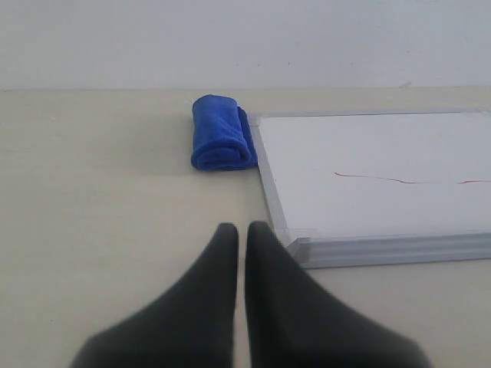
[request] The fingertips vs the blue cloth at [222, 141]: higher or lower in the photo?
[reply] In the photo, the fingertips appear lower than the blue cloth at [222, 141].
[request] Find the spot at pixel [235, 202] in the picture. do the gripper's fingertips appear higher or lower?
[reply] In the picture, the gripper's fingertips appear lower than the spot at pixel [235, 202].
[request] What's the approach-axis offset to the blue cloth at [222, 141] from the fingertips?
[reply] About 32.4 cm.
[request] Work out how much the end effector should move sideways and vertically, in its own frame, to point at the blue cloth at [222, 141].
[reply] Go 2.7 cm to the left and 5.5 cm down.
